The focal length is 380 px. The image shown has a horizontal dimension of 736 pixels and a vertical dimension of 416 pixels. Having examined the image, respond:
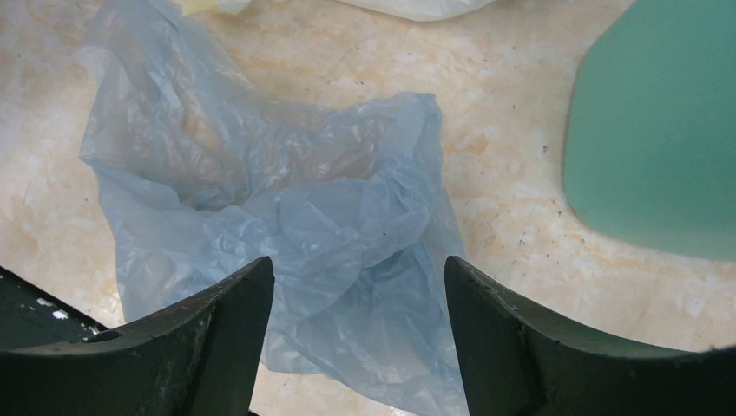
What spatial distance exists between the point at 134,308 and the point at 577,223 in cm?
32.3

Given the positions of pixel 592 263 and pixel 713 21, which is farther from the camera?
pixel 592 263

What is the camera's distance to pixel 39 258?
300 millimetres

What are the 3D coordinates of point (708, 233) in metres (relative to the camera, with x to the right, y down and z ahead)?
(0.190, 0.013, 0.207)

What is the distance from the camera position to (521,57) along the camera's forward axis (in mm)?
327

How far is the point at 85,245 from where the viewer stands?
30.2 cm

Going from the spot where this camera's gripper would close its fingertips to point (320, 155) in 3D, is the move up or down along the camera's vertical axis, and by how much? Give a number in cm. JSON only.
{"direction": "up", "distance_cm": 6.5}

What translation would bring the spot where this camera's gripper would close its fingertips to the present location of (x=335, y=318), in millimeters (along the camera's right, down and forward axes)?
(-13, 34, 42)

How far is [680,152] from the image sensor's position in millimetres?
189

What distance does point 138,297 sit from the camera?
197 millimetres

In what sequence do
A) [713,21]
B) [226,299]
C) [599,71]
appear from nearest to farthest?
1. [226,299]
2. [713,21]
3. [599,71]

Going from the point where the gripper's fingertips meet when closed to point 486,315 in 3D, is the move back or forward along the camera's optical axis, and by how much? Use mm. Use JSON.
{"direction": "back", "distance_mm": 50}

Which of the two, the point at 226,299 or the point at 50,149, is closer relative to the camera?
the point at 226,299

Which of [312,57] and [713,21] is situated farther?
[312,57]

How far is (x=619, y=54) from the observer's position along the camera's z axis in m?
0.253

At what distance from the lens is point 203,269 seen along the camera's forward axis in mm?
189

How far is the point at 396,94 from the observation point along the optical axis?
32.1 centimetres

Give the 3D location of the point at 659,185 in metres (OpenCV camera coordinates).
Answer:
(0.163, -0.014, 0.208)

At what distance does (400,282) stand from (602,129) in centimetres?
18.5

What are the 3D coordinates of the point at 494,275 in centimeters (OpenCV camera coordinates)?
(10.3, 5.3, 30.6)

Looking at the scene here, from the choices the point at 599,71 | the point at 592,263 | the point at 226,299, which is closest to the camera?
the point at 226,299

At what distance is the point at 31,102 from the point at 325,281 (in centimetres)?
32.2

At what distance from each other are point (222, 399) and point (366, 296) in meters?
0.102

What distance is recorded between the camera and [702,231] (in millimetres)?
208

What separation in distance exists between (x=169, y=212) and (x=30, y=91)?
218mm

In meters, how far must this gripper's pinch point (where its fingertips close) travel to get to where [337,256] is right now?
0.033

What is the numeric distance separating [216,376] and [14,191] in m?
0.338
